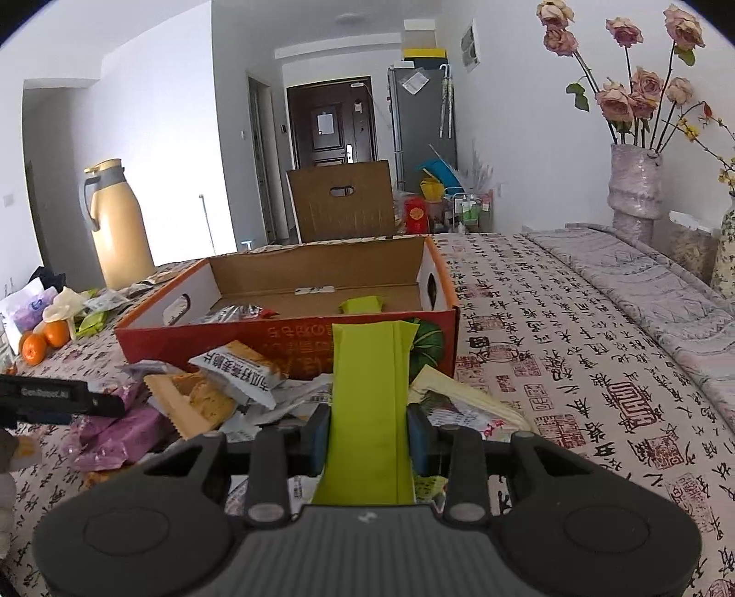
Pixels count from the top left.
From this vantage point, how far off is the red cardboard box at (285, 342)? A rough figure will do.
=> 26 centimeters
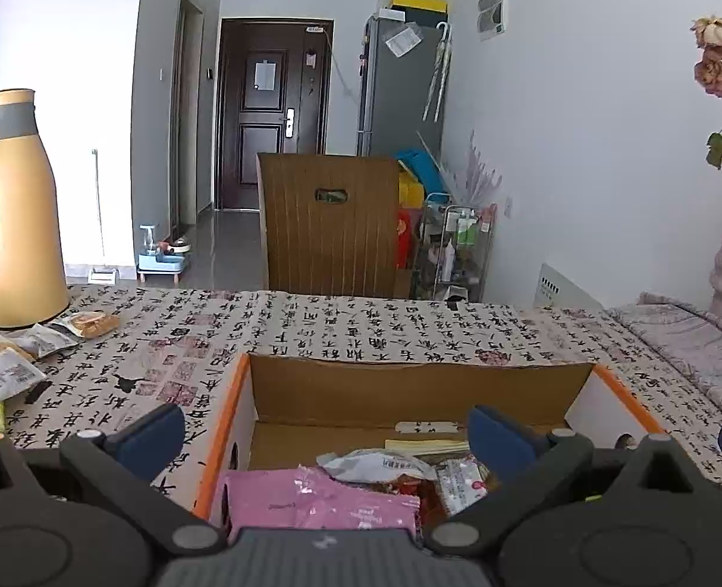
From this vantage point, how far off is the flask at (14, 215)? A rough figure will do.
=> 42 centimeters
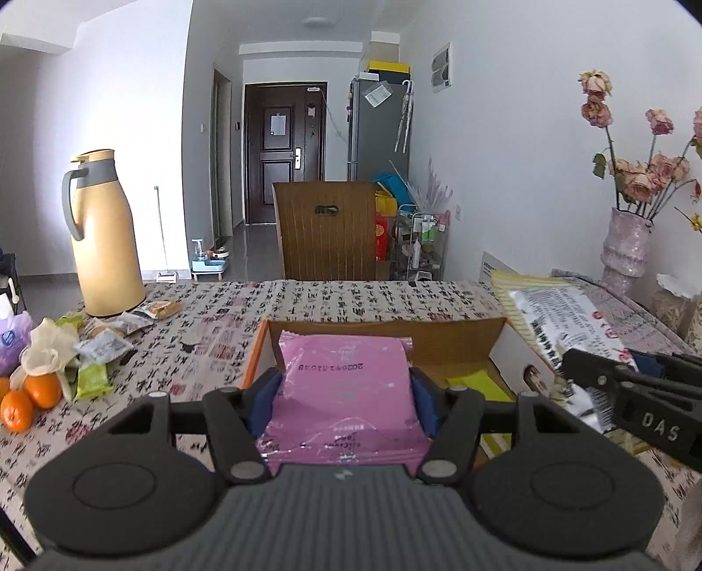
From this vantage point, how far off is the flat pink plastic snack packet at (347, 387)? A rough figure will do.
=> 13 centimeters
